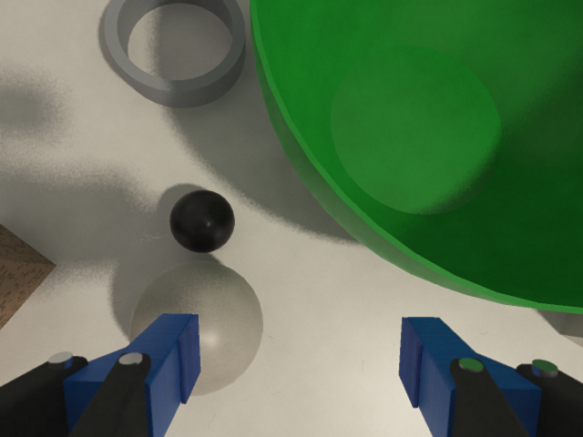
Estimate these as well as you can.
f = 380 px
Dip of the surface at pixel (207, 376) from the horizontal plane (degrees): 38
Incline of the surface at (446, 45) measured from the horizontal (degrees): 47
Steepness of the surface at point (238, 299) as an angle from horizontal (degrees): 49
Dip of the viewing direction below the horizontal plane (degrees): 78
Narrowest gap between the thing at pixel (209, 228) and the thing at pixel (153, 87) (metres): 0.066
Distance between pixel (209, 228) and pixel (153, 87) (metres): 0.102
